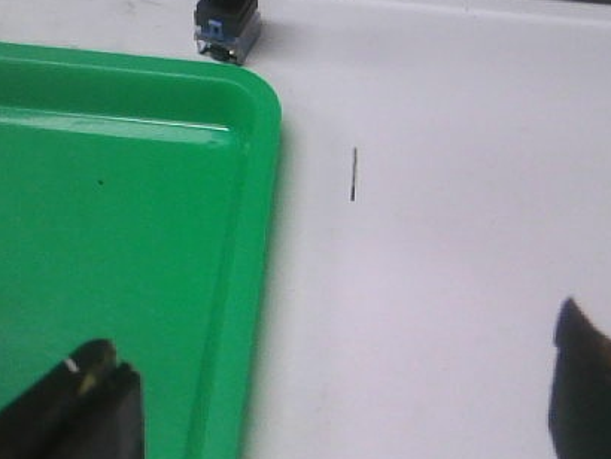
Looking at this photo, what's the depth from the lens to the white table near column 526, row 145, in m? Roughly 0.430m.
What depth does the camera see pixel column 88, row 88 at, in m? Roughly 0.411m.
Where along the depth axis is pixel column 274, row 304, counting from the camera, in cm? Roughly 36.5cm.
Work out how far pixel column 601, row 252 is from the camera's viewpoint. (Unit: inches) Roughly 15.4in.
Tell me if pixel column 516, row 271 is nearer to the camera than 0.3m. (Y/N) N.
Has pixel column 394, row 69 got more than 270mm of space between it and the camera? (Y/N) Y.
